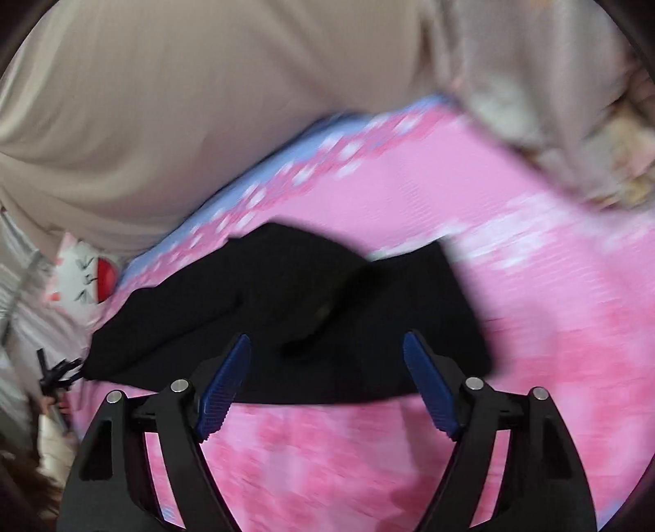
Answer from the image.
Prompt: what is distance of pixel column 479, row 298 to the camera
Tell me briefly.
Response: Pixel column 479, row 298 is at a depth of 15.9cm.

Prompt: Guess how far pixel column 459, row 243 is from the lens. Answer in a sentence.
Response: Pixel column 459, row 243 has a depth from the camera of 19.5cm.

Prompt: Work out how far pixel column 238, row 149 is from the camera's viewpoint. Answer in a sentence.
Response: In camera coordinates, pixel column 238, row 149 has a depth of 42.6cm.

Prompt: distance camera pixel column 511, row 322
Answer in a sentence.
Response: From where the picture was taken, pixel column 511, row 322 is about 13.5cm away.

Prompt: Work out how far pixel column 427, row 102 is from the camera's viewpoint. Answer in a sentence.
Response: The distance between the camera and pixel column 427, row 102 comes out to 34.2cm.

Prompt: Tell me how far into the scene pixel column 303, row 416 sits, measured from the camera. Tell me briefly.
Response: From the lens, pixel column 303, row 416 is about 17.8cm away.

